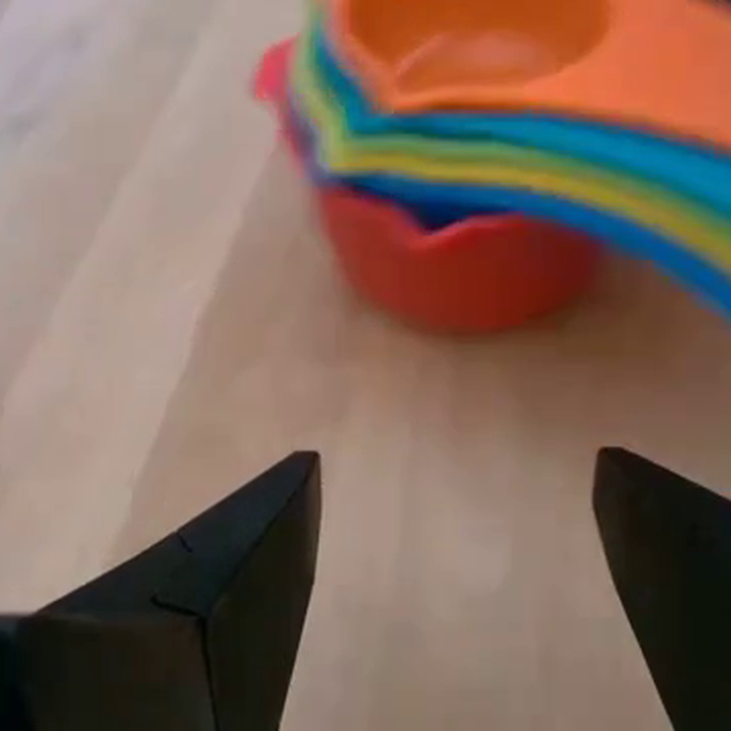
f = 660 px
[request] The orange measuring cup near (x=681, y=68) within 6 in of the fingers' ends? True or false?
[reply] True
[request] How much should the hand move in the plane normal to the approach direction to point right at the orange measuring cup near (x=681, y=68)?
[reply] Right 1.6 in, then up 2.6 in
